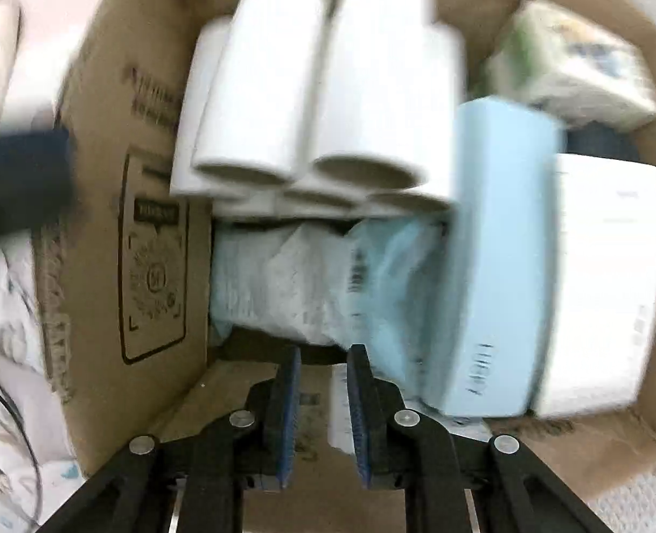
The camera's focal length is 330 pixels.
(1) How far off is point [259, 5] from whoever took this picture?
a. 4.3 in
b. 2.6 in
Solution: a
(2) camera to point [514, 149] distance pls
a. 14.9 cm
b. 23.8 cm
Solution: a
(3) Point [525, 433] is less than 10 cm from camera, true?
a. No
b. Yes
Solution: a
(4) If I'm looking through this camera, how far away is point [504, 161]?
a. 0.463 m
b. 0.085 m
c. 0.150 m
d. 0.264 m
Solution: c
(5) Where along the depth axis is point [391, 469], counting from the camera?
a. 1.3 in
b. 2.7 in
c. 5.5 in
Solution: b
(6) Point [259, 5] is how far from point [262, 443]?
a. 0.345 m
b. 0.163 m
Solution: b
